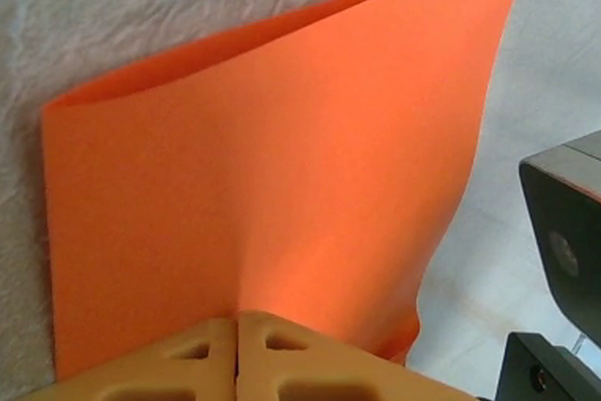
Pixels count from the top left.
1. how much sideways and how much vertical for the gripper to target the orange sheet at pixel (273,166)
right 5 millimeters; up 30 millimeters
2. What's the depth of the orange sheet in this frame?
81 millimeters
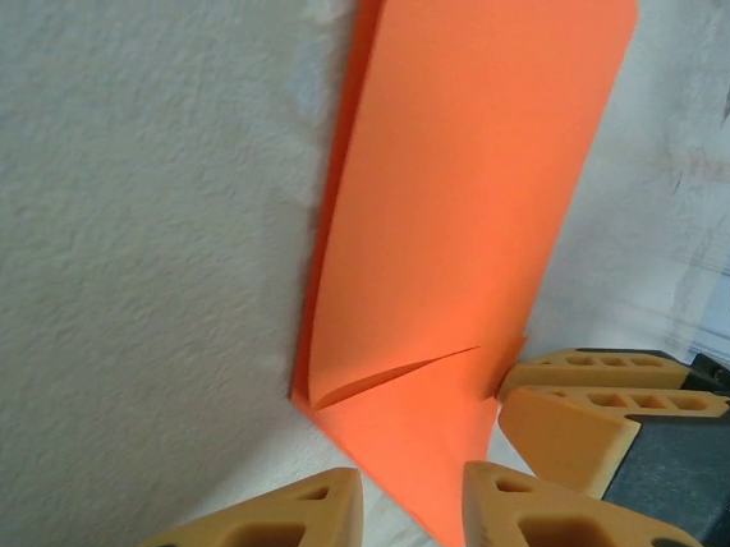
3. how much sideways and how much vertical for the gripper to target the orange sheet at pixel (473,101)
right 14 millimeters; up 64 millimeters
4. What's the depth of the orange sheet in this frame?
106 millimeters
